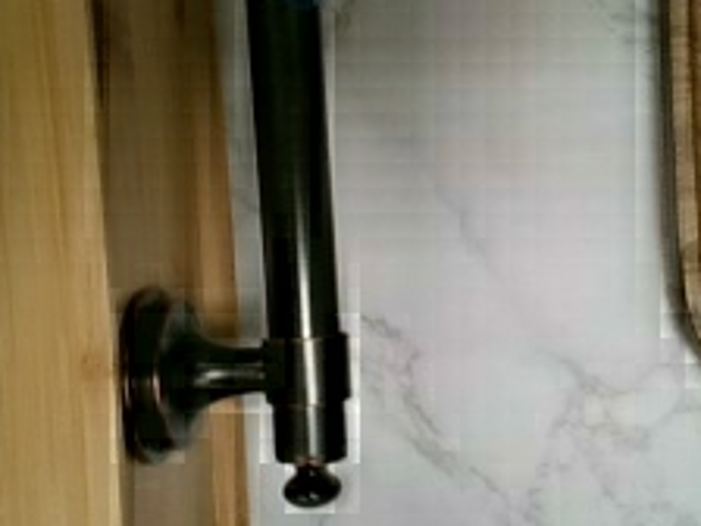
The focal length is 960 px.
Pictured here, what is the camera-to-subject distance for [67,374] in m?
0.238

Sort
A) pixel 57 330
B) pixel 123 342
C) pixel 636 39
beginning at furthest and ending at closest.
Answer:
1. pixel 636 39
2. pixel 123 342
3. pixel 57 330

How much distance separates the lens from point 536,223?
348mm

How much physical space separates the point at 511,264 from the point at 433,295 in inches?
1.21

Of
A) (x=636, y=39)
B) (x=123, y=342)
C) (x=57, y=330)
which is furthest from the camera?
(x=636, y=39)

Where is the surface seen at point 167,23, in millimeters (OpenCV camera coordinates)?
(-60, -79, 319)

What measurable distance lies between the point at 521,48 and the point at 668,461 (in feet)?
0.516

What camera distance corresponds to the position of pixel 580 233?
13.63 inches

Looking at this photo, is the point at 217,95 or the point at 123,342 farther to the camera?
the point at 217,95

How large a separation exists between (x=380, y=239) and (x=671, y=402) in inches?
4.70

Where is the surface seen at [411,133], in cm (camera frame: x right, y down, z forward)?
(2.2, -4.8, 35.4)

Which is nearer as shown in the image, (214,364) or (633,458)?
(214,364)

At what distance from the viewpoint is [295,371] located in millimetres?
269

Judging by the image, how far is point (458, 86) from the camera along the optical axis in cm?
35.1

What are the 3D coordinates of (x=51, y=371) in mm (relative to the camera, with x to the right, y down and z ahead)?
(-73, 26, 239)

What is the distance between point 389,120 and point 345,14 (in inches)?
1.68

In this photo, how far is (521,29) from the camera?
0.347 m

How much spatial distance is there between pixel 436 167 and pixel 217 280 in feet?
0.296

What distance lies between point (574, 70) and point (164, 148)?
0.148 metres

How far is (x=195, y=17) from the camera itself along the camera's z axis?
0.348m

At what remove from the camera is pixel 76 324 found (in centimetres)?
23.7

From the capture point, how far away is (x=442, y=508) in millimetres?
358

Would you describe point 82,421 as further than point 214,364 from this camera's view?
No
